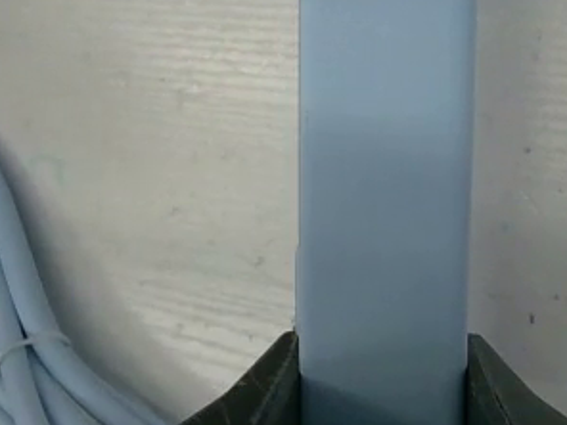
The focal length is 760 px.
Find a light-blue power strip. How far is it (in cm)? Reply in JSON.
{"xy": [387, 81], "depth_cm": 11.1}
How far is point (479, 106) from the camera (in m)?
0.190
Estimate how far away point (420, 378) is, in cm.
11.8
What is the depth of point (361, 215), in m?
0.114
